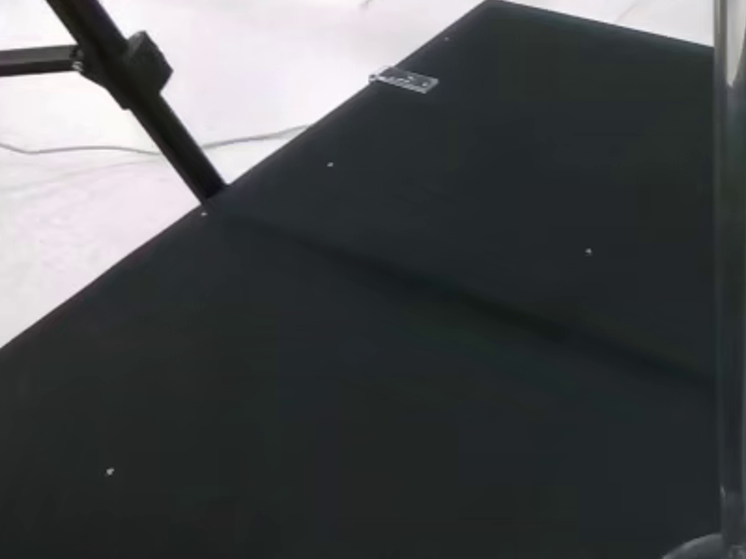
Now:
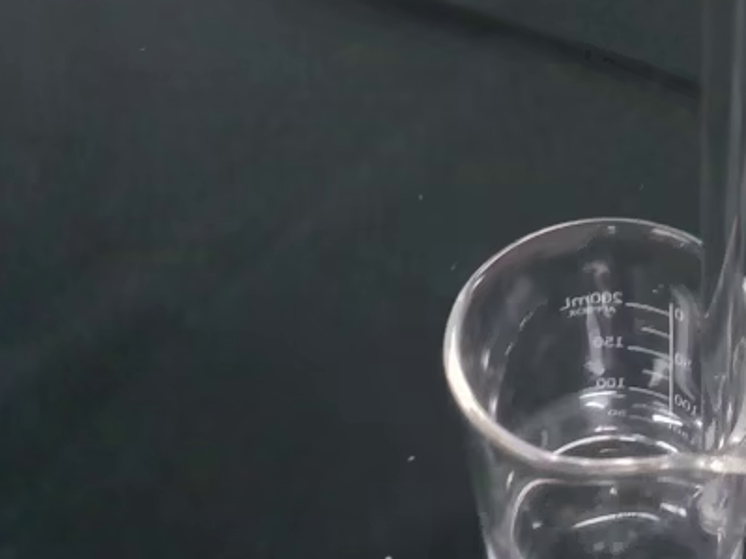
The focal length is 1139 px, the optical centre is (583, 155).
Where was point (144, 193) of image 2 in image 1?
[282, 482]
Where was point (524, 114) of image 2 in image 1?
[585, 411]
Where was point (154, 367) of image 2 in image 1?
out of view
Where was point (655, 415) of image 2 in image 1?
out of view
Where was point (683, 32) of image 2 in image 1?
[704, 337]
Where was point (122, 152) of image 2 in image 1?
[257, 445]
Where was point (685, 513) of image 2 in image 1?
out of view
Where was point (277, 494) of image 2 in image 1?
out of view
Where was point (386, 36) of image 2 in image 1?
[462, 338]
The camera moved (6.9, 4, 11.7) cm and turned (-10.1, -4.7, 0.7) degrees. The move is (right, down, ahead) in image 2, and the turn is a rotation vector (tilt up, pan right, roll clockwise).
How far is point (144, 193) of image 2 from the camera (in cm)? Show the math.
Match in image 1: (282, 482)
Lens distortion: small
With the camera's turn undone = (282, 482) rotated by (10.1, 4.7, -0.7) degrees = (391, 272)
Disparity in x = 391 − 144 = 247 px
Pixels from centre = 391 − 583 = -192 px
Depth = (focal length × move right − pixels from centre × move ahead) / disparity = (1139 × 6.9 − (-192) × 11.7) / 247 = (7859.1 − (-2246.4)) / 247 = 10105.5 / 247 = 40.9 cm
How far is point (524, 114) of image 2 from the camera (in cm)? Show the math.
Match in image 1: (585, 411)
Lens distortion: small
With the camera's turn undone = (585, 411) rotated by (10.1, 4.7, -0.7) degrees = (680, 206)
Disparity in x = 680 − 524 = 156 px
Pixels from centre = 680 − 583 = 97 px
Depth = (focal length × move right − pixels from centre × move ahead) / disparity = (1139 × 6.9 − 97 × 11.7) / 156 = (7859.1 − 1134.9) / 156 = 6724.2 / 156 = 43.1 cm
